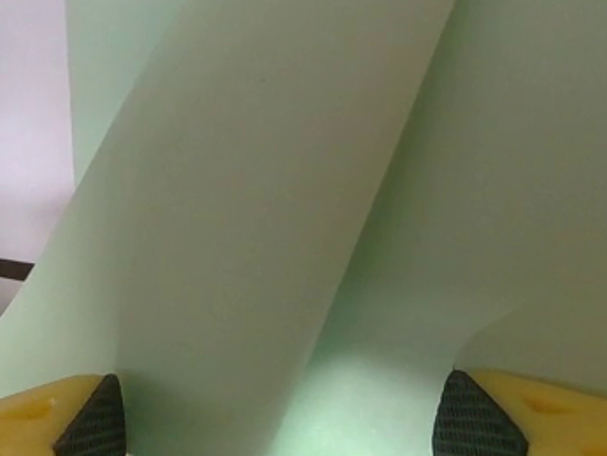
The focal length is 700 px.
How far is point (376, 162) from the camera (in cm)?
8.5
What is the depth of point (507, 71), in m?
0.081
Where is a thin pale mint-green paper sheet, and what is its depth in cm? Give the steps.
Pixel: (190, 270)
Endpoints: (118, 112), (351, 253)
Span in pixels = √((351 − 118)² + (253 − 112)²) = 272 px
Real span ≈ 3.6 cm
Distance from the camera = focal length × real span ÷ span in pixels = 700 × 3.6 ÷ 272 = 9.3 cm
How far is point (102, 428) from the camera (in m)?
0.084
